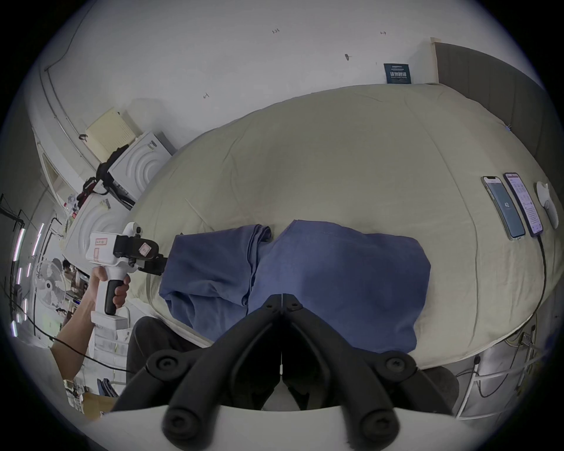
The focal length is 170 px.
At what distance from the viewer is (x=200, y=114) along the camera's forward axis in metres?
1.03

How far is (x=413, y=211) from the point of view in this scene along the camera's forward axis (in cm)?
20.4

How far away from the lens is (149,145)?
102.3 centimetres

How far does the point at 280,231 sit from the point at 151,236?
48.6 centimetres

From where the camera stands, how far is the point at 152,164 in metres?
1.07

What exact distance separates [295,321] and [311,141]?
0.43 m

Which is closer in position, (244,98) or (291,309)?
(291,309)

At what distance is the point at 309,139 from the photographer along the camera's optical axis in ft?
1.35

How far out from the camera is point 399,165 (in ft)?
0.84

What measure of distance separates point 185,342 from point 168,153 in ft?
5.11

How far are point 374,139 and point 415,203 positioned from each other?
0.664 ft

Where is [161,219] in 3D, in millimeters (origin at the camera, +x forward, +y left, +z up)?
(496, 431, 23)

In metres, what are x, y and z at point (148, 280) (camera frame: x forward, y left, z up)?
(0.345, 0.365, -0.150)

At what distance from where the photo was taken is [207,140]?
85.1 cm

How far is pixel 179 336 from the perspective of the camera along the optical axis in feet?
0.98

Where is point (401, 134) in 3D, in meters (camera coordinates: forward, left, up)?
(0.299, -0.289, 0.221)

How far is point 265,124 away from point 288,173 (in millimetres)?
410

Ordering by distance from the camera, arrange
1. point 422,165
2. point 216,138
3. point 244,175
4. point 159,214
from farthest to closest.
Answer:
point 216,138 → point 159,214 → point 244,175 → point 422,165

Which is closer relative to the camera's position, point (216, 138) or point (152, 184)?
point (216, 138)

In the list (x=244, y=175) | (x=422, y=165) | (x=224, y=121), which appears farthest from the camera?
(x=224, y=121)

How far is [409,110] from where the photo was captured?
0.34 metres

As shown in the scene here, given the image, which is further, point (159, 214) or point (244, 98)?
point (244, 98)

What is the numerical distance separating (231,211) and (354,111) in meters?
0.50
